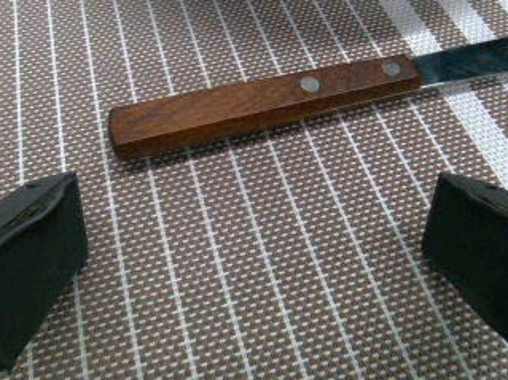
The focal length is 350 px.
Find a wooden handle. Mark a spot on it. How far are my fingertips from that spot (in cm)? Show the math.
Where the fingertips would meet: at (263, 195), depth ≈ 11.2 cm
Wooden handle: at (168, 123), depth ≈ 10.0 cm
Forward = object depth − fingertip depth = 10.0 − 11.2 = -1.2 cm
Right of the fingertips ≈ -2.9 cm
Down from the fingertips ≈ -2.1 cm
Total distance = √(forward² + right² + down²) = √((-1.2)² + (-2.9)² + (-2.1)²) = 3.8 cm
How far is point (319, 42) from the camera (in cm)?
12.8
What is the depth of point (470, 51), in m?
0.12
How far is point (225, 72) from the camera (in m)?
0.12
